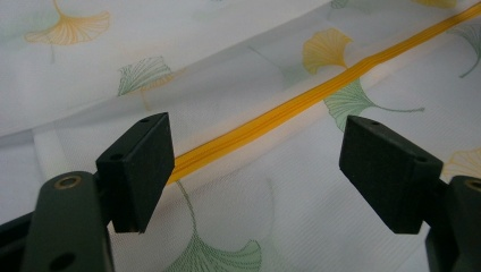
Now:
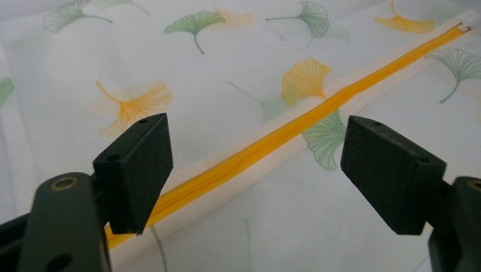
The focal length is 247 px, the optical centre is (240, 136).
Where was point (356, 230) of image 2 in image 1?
hidden
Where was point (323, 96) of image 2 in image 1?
[344, 66]
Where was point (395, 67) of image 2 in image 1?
[416, 41]
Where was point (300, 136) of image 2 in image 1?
[321, 103]
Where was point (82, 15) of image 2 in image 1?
out of view
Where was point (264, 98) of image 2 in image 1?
[285, 64]
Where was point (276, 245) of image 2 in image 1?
[299, 203]
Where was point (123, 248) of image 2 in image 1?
hidden
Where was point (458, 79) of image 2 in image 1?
[479, 56]
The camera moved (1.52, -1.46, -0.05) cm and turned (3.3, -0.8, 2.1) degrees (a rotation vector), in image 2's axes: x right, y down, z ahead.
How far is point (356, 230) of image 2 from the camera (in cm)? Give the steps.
Same point in image 1: hidden, so can't triangulate
Depth by eye ~ 12.8 cm
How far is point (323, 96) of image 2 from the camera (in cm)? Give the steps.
Same point in image 1: (344, 66)
Lens distortion: small
Without the rotation = (344, 66) rotated by (-3.3, 0.8, -2.1) degrees = (344, 77)
Shift in x = 344 - 323 = 21 px
Pixels from centre = 344 - 240 = 104 px
Depth = (focal length * move right - pixels from centre * move ahead) / shift = (247 * 1.52 - 104 * (-0.05)) / 21 = (375.44 - (-5.2)) / 21 = 380.64 / 21 = 18.1 cm
